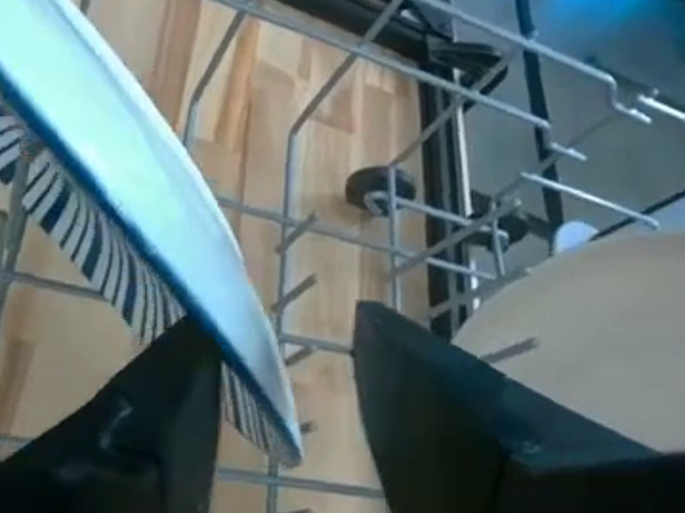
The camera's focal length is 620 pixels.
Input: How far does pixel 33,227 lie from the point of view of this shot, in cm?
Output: The depth is 29.5 cm.
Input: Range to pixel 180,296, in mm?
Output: 82 mm, roughly.
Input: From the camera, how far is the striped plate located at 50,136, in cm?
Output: I'd say 6.6 cm.
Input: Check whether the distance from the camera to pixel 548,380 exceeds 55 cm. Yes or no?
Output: No.
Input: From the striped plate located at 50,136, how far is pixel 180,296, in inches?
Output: Around 1.1 in, point to point.
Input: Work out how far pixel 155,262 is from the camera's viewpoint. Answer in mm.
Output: Looks like 77 mm.
